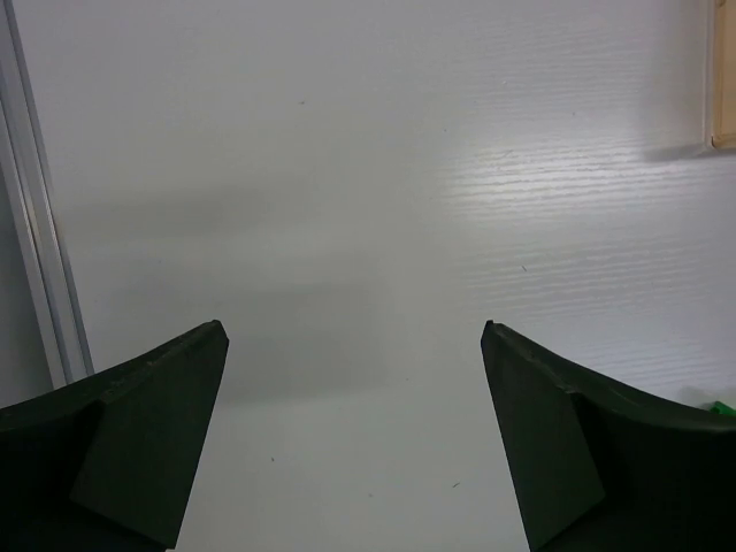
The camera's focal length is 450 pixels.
What's the distance from my viewpoint to the spot at column 501, row 420, in millimeters?
roughly 130 mm
Need depth of the metal rail located at column 40, row 230 from the camera. [millimeters]
roughly 279 mm
Let me know the depth of the spot at column 285, row 32. [millimeters]
roughly 257 mm
Looking at this photo, what's the depth of the spot at column 674, row 267, in millimeters?
roughly 277 mm
How far is the spot at column 117, row 144 from me, looking through this camera, in millimeters?
roughly 268 mm
depth from camera for the spot at column 657, row 190
[millimeters]
roughly 269 mm
distance from camera to the spot at column 167, row 25, in millimeters?
roughly 257 mm
